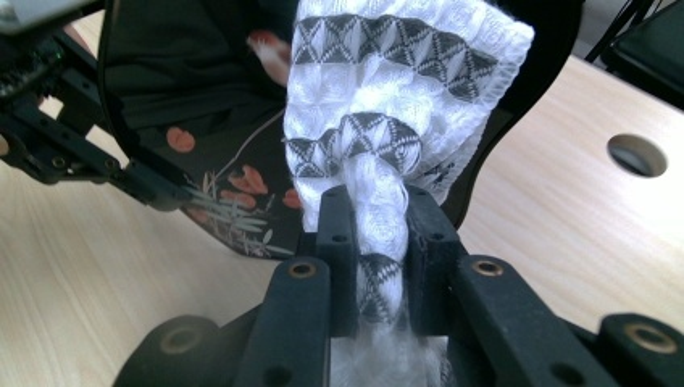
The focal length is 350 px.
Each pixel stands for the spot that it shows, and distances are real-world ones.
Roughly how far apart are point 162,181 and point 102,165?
0.031 meters

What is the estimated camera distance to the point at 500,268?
7.0cm

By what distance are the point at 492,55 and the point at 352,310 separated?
0.239 ft

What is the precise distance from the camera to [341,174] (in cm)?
10.7

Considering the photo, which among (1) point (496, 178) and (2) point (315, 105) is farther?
(1) point (496, 178)

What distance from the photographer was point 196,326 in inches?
2.39

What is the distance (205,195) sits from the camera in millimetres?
215

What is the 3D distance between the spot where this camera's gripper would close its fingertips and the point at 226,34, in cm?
9.1

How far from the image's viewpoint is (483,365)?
0.207ft

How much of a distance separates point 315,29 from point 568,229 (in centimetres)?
27.1

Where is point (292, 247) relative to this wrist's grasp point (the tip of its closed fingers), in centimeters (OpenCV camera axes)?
(-4.2, 2.9, 13.2)

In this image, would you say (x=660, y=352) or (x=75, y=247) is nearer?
(x=660, y=352)

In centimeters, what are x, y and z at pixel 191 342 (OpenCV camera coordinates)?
(-2.5, 2.5, 5.8)

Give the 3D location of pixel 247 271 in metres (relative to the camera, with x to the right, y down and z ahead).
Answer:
(-0.070, 0.058, 0.263)

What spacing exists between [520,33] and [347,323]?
0.267 ft

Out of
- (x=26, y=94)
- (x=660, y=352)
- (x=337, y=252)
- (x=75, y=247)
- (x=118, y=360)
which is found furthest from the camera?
(x=75, y=247)

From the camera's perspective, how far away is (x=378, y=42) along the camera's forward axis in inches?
3.79

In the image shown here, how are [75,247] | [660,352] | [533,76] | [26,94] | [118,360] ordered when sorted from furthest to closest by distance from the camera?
[75,247]
[118,360]
[26,94]
[533,76]
[660,352]

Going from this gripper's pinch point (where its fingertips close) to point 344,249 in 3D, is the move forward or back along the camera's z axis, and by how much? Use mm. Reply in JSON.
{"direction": "back", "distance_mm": 36}

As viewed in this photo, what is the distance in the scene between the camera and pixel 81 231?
28.2cm

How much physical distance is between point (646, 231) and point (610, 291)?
6.6 centimetres

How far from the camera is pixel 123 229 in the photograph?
282 mm

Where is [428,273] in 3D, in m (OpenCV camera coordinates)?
(0.019, 0.017, 0.077)

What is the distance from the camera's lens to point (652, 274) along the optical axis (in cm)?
25.8

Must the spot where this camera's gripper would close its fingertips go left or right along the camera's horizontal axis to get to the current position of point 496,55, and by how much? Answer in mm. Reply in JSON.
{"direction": "right", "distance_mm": 31}

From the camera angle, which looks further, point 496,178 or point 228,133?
point 496,178
